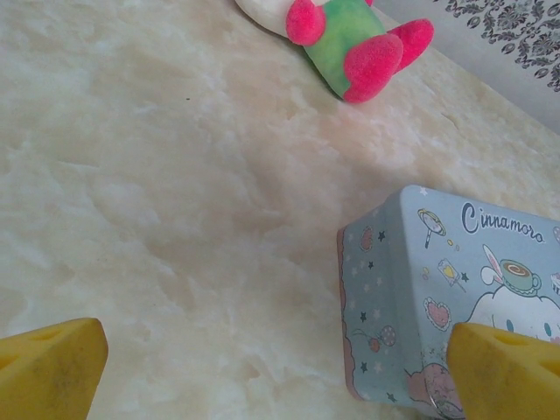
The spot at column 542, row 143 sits 0.465 meters from the camera.
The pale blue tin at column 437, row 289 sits 0.191 meters from the camera.
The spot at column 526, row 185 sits 0.409 meters from the camera.
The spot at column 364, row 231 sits 0.238 meters from the camera.
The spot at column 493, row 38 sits 0.435 meters from the camera.
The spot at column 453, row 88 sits 0.428 meters from the camera.
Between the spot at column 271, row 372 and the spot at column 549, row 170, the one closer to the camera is the spot at column 271, row 372.
